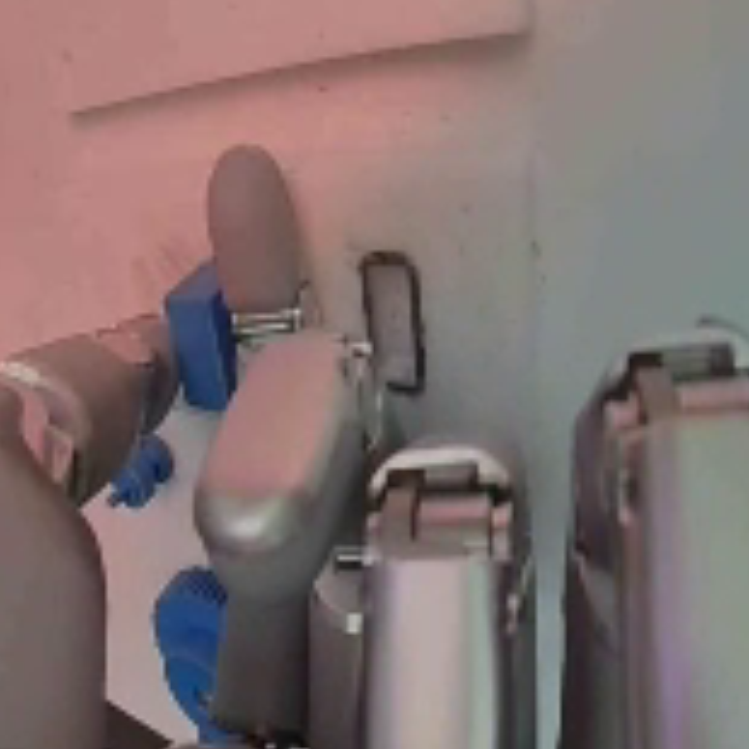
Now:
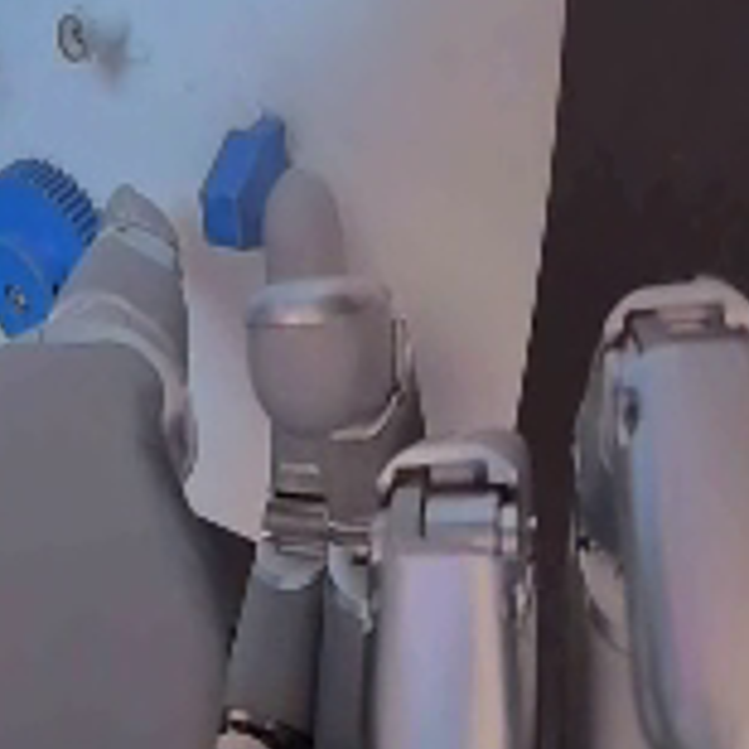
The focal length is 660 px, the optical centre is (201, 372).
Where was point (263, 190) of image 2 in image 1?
hidden
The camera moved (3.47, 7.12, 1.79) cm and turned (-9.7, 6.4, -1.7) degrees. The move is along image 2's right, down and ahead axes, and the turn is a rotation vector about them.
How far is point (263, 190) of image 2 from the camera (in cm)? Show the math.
Same point in image 1: hidden, so can't triangulate
Estimated depth ≈ 14.0 cm
